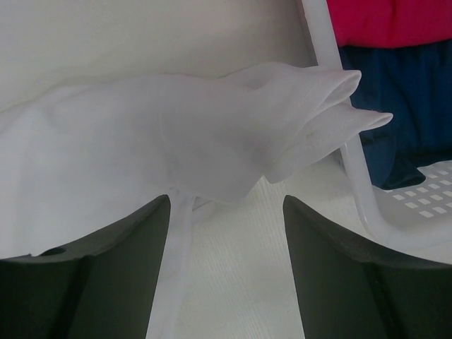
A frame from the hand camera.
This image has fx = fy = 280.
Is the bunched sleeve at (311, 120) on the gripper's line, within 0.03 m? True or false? false
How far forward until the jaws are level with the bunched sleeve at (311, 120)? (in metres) 0.027
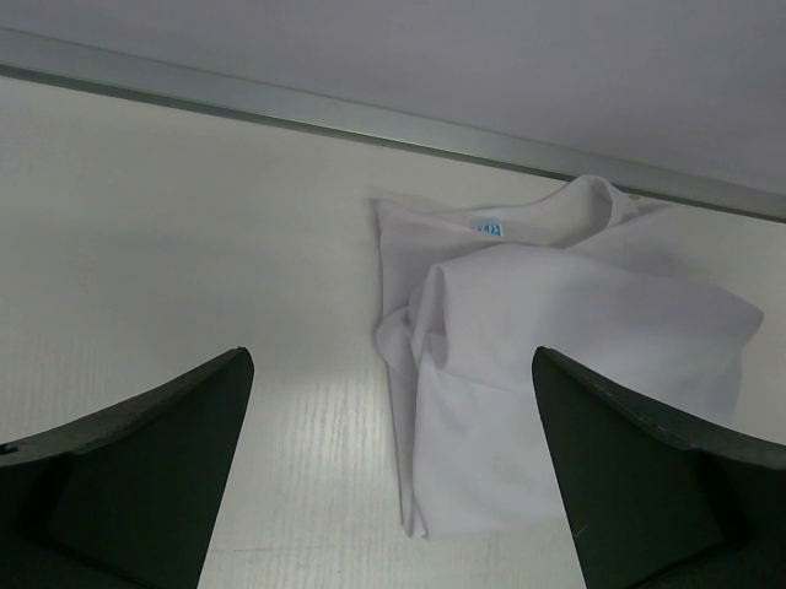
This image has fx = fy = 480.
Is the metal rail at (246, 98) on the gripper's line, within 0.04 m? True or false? false
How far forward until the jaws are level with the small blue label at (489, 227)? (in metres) 0.171
